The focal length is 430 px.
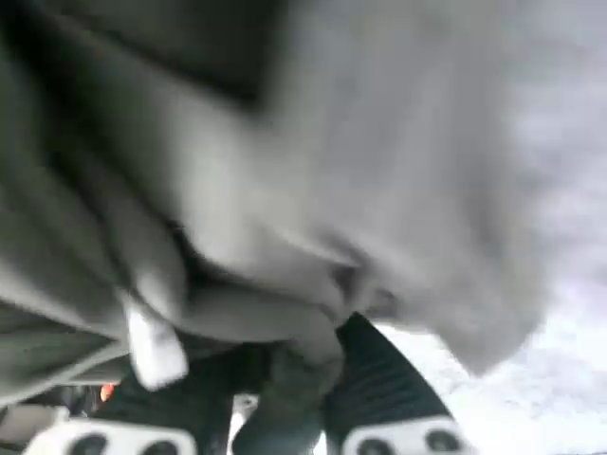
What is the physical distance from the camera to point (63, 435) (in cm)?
7.2

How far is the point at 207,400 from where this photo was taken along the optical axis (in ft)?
0.283

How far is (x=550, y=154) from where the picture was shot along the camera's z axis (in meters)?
0.073

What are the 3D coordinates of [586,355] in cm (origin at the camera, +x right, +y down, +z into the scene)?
(9.0, 4.1, 13.5)

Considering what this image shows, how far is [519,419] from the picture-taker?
20.9 centimetres

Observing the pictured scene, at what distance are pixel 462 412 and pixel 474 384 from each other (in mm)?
53

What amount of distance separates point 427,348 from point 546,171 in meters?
0.094

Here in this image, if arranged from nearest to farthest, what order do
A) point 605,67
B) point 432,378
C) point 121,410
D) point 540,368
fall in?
point 605,67
point 121,410
point 540,368
point 432,378

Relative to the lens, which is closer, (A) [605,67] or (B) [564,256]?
(A) [605,67]

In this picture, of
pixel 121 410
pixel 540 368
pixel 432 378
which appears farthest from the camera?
pixel 432 378

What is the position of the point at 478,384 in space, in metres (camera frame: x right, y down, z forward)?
(0.074, 0.067, 0.179)

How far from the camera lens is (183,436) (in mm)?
75

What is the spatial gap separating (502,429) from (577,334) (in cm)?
13.9

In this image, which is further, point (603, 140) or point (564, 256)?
point (564, 256)

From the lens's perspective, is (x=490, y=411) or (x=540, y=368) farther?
(x=490, y=411)

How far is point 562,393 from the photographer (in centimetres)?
16.7

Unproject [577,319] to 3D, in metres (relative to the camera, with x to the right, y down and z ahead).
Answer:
(0.076, 0.026, 0.117)

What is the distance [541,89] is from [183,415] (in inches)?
3.26

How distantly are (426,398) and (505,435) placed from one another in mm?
200

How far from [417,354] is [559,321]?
57 millimetres

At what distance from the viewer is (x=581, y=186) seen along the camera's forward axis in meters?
0.079

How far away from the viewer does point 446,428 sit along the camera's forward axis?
76 millimetres

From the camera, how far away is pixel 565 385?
0.159 metres
